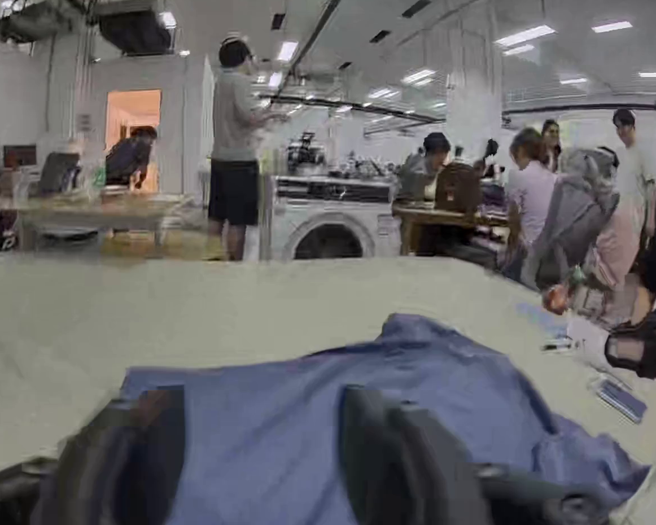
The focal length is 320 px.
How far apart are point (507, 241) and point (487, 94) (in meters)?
6.004

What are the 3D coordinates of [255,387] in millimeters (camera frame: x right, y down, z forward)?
(-99, 184, 439)

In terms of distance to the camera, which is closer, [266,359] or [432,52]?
[266,359]

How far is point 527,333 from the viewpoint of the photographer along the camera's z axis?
718 mm

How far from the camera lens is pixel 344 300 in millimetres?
844

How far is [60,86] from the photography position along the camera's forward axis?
3.679 metres

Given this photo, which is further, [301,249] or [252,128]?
[252,128]

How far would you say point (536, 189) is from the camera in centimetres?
139.3

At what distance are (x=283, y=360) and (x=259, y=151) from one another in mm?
1804

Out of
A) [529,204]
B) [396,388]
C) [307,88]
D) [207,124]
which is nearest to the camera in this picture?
[396,388]

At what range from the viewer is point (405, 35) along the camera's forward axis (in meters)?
7.041

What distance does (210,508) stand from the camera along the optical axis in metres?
0.243

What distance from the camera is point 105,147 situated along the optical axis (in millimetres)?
4797

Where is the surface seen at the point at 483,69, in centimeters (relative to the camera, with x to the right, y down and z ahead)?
(356.2, -397.1, 569.6)

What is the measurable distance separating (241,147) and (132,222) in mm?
1091

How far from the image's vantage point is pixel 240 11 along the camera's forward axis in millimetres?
6089

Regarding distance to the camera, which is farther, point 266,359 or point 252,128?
point 252,128

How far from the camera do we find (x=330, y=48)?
7.578m

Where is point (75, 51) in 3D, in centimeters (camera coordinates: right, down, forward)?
(-425.2, -381.0, 360.1)

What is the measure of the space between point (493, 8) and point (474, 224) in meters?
7.261

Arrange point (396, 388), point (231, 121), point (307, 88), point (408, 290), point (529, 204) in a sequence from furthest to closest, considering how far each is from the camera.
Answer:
point (307, 88)
point (231, 121)
point (529, 204)
point (408, 290)
point (396, 388)

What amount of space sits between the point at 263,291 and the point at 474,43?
293.67 inches

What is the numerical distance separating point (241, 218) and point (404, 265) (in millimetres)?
1238
